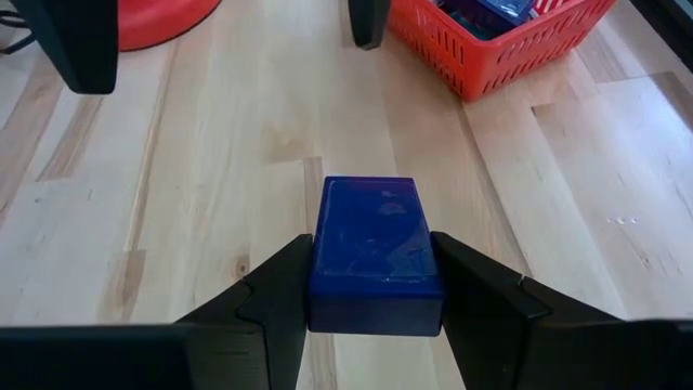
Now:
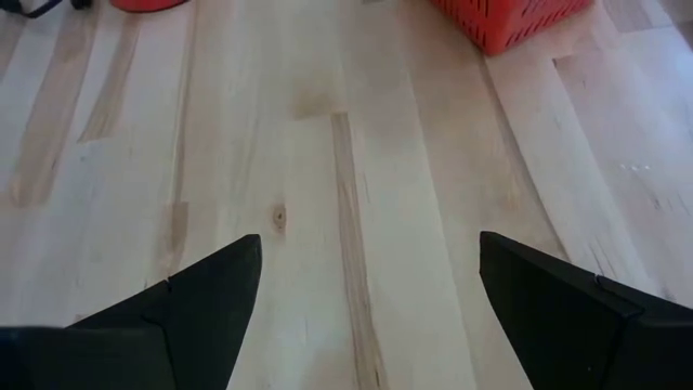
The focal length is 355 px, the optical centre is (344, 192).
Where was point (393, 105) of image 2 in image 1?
[369, 150]
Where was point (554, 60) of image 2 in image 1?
[533, 107]
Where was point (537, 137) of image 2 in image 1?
[518, 186]
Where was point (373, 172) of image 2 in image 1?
hidden
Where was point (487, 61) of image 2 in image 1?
[465, 106]
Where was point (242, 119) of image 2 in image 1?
[210, 162]
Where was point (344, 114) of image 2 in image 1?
[318, 158]
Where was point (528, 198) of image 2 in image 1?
[510, 253]
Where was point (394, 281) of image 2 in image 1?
[364, 345]
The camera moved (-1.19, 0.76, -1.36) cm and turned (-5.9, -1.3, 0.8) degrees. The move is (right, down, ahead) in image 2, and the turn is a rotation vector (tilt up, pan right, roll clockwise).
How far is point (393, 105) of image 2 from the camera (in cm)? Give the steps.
Same point in image 1: (369, 150)
Lens distortion: small
Corrected for the turn = (369, 150) rotated by (5.9, 1.3, -0.8) degrees = (377, 112)
Shift in x = 377 - 393 = -16 px
Pixels from centre = 377 - 344 = 33 px
Depth = (focal length * move right - pixels from centre * move ahead) / shift = (355 * (-1.19) - 33 * (-1.36)) / (-16) = (-422.45 - (-44.88)) / (-16) = -377.57 / (-16) = 23.6 cm
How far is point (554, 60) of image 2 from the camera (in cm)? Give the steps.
Same point in image 1: (533, 107)
Lens distortion: small
Corrected for the turn = (533, 107) rotated by (5.9, 1.3, -0.8) degrees = (548, 63)
Shift in x = 548 - 554 = -6 px, too small to triangulate
Depth by eye ≈ 22.0 cm
